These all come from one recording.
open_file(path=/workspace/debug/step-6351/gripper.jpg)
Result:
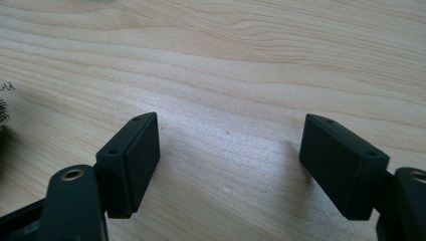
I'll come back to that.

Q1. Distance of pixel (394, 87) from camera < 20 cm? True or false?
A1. true

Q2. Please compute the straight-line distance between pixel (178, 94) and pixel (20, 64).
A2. 10.0 cm

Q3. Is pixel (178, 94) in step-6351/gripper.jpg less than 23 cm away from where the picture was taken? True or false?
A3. true

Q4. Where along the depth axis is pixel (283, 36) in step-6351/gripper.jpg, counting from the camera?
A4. 14.4 cm

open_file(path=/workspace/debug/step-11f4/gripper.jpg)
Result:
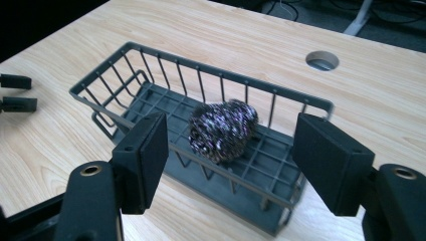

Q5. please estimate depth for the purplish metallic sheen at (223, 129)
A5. 18.1 cm

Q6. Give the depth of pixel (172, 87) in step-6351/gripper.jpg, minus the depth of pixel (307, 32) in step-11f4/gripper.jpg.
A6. -27.2 cm

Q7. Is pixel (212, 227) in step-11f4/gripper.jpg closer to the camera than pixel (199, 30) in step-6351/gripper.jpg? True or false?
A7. false

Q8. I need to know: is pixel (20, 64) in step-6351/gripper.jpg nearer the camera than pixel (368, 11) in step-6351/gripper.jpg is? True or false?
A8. true

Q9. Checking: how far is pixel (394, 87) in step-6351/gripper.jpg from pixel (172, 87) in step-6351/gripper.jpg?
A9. 12.8 cm

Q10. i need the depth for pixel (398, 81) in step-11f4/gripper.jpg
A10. 30.5 cm

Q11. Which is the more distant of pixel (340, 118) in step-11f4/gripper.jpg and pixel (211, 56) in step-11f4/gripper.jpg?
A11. pixel (211, 56) in step-11f4/gripper.jpg

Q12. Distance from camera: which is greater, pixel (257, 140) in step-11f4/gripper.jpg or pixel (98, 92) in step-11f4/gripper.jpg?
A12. pixel (98, 92) in step-11f4/gripper.jpg

